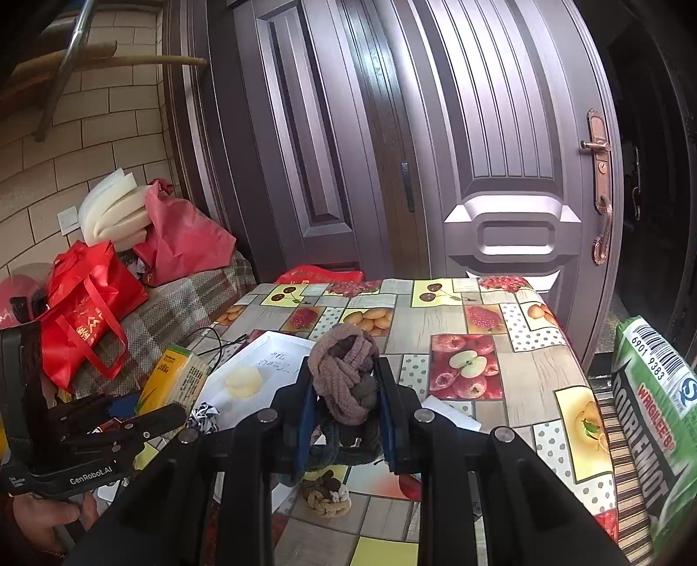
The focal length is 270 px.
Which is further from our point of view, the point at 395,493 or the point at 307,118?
the point at 307,118

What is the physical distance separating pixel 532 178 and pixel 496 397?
725 mm

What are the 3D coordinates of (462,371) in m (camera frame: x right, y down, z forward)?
(0.193, 0.126, 0.401)

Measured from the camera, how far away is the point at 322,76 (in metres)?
0.710

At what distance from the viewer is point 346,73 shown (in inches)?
26.47

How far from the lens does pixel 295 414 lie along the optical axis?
8.0cm

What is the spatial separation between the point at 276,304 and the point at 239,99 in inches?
33.33

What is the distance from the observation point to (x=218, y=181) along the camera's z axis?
2.808 ft

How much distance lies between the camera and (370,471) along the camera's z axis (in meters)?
0.282

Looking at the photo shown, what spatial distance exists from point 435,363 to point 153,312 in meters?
0.711

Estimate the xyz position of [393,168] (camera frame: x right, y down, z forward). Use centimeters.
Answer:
(13.6, -35.8, 69.2)

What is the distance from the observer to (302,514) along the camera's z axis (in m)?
0.235

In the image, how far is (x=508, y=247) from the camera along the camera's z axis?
79.3 cm

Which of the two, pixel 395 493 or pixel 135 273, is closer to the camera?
pixel 395 493

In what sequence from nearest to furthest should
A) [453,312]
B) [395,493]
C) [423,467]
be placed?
[423,467] < [395,493] < [453,312]

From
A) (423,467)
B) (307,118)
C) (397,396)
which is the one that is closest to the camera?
(423,467)

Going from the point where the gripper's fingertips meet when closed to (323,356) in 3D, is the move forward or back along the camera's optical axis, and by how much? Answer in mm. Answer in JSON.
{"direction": "back", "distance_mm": 20}

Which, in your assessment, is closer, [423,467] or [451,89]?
[423,467]

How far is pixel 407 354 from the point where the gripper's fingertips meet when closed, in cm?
36.8

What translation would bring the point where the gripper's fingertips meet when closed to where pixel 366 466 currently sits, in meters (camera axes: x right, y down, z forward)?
(0.026, 0.181, 0.161)

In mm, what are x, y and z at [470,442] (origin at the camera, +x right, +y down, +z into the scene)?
(38, 45, 66)

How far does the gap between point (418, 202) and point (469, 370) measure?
50.4cm

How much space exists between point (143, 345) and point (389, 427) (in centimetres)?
75.8

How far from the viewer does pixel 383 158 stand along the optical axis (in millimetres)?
687

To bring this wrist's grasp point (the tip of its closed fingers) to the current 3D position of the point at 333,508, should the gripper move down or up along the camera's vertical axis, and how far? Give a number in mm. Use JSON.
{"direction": "down", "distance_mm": 198}

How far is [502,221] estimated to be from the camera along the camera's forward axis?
0.763 metres

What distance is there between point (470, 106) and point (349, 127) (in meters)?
0.413
